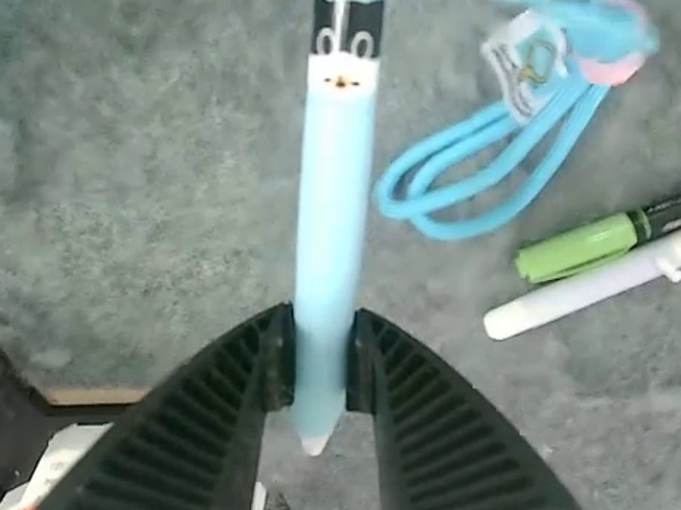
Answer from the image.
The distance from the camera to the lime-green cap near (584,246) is 22.7cm.
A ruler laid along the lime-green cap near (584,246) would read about 4.2cm.
